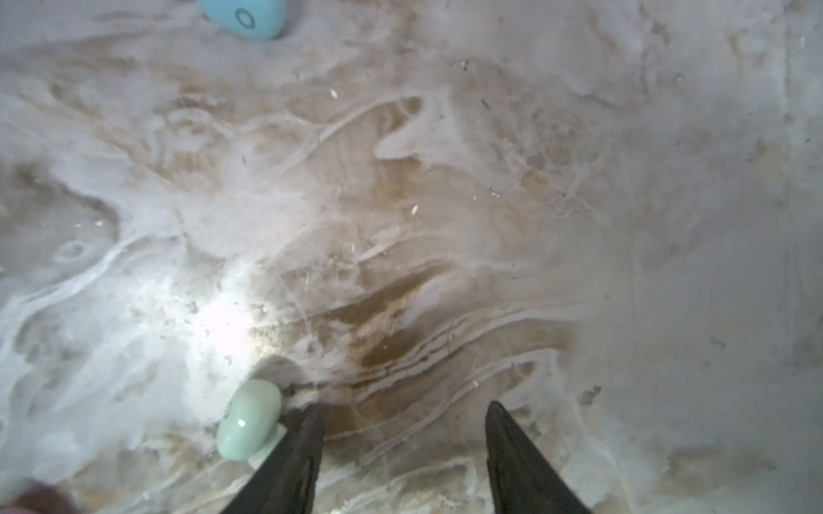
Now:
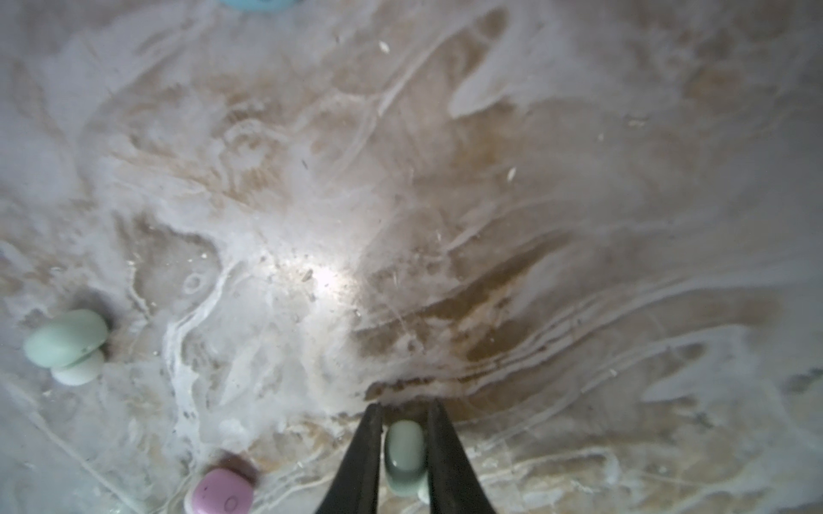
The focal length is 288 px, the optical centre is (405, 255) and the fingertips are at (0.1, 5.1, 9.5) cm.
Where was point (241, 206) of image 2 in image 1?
[164, 182]
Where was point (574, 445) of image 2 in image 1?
[443, 455]
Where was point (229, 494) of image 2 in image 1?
out of view
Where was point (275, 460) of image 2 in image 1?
[111, 491]
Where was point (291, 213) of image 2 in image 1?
[218, 201]
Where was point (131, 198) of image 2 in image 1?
[23, 145]
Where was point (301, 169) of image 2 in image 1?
[239, 164]
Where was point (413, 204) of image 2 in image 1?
[335, 216]
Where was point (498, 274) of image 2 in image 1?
[396, 288]
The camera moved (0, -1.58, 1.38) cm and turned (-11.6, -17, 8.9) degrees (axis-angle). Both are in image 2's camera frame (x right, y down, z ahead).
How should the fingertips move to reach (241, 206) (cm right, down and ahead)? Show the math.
Same point in image 1: (164, 182)
Lens distortion: small
With the camera's turn undone = (164, 182) rotated by (11.6, 17, -8.9) degrees = (264, 164)
Shift in y = 164 - 206 = -42 px
Pixels from centre = 164 - 255 = -91 px
Depth = (focal length · move down - pixels from centre · move ahead) / shift = (288 · (-1.58) - (-91) · 1.38) / (-42) = (-455.04 - (-125.58)) / (-42) = -329.46 / (-42) = 7.8 cm
Right of the camera = (x - centre x) · depth / focal length = (241 - 405) · 7.8 / 288 = -4.4 cm
Down from the camera = (y - centre y) · depth / focal length = (206 - 255) · 7.8 / 288 = -1.3 cm
Offset = (right, down, depth) - fingertips = (-4.4, -1.3, 7.8) - (0.1, 5.1, 9.5) = (-4.5, -6.4, -1.7) cm
Is that point where the fingertips would close? no
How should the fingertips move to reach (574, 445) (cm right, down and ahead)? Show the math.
Same point in image 1: (443, 455)
Lens distortion: small
With the camera's turn undone = (443, 455) rotated by (11.6, 17, -8.9) degrees = (553, 378)
Shift in y = 378 - 445 = -67 px
Pixels from centre = 378 - 255 = 123 px
Depth = (focal length · move down - pixels from centre · move ahead) / shift = (288 · (-1.58) - 123 · 1.38) / (-67) = (-455.04 - 169.74) / (-67) = -624.78 / (-67) = 9.3 cm
Right of the camera ≈ 5.5 cm
Down from the camera ≈ 5.8 cm
Offset = (right, down, depth) - fingertips = (5.5, 5.8, 9.3) - (0.1, 5.1, 9.5) = (5.4, 0.7, -0.2) cm
Is that point where the fingertips would close? no
